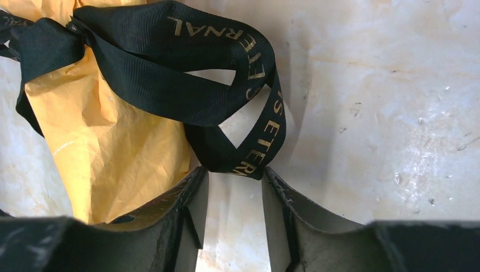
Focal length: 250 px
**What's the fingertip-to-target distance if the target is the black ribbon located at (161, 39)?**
8.2 cm

